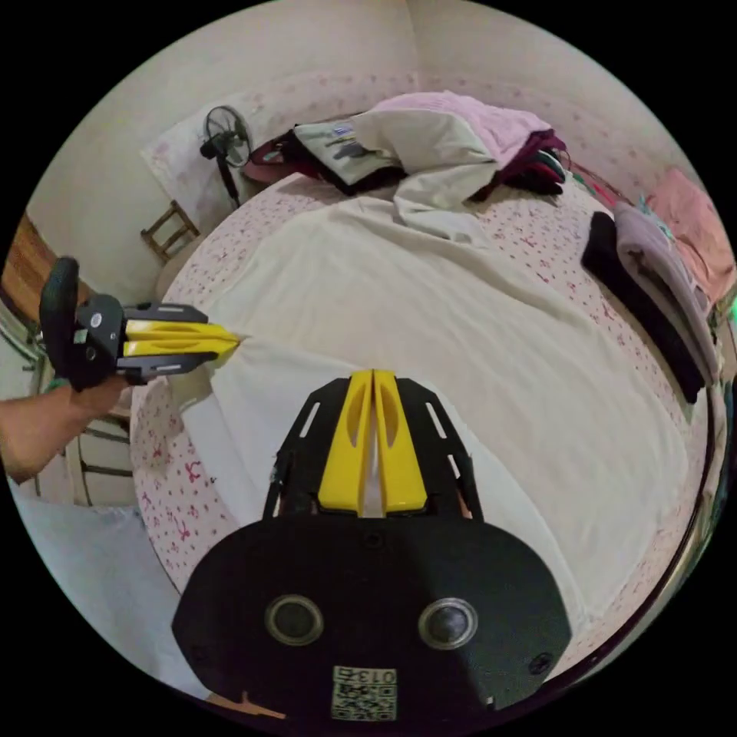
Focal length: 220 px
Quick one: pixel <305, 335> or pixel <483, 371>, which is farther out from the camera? Pixel <305, 335>
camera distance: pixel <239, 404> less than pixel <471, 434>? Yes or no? No
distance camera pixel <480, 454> 136 mm
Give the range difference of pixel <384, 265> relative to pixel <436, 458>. 142 mm
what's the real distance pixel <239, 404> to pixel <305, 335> 90 mm
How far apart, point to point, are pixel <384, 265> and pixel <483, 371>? 147 mm
